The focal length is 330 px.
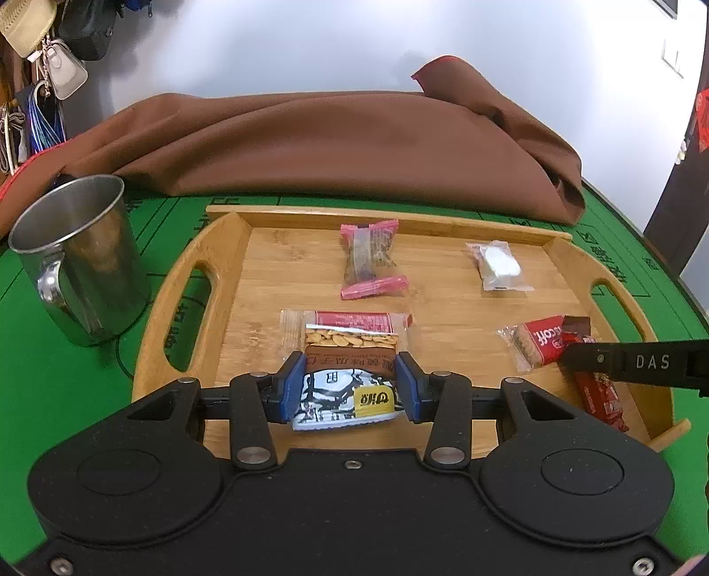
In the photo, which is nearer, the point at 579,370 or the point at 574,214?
the point at 579,370

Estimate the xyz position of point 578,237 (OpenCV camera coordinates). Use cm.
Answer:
(30.4, -5.8, 37.0)

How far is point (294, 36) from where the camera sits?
0.63m

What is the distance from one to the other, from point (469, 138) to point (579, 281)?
0.809 ft

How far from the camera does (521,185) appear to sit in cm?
36.7

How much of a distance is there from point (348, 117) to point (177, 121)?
0.20 m

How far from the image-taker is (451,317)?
8.79 inches

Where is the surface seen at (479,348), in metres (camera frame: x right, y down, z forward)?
(0.083, 0.045, 0.203)

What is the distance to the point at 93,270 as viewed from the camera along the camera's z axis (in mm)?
149

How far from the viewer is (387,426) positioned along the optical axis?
160 mm

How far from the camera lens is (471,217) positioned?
1.173 ft

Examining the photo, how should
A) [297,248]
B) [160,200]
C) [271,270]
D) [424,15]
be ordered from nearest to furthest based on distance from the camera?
1. [271,270]
2. [297,248]
3. [160,200]
4. [424,15]

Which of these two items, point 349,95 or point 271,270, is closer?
point 271,270

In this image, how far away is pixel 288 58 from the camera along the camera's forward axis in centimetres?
67.1

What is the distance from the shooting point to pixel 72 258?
0.433 ft

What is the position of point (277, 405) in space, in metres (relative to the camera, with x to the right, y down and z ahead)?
(-0.024, 0.040, 0.099)

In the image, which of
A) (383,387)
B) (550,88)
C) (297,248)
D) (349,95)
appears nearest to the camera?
(383,387)

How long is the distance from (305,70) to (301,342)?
756mm

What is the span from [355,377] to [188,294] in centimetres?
14.7

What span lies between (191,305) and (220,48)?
0.76 metres

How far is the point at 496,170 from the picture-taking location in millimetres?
372

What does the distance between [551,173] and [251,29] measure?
0.74 m

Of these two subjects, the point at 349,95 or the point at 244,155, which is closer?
the point at 244,155
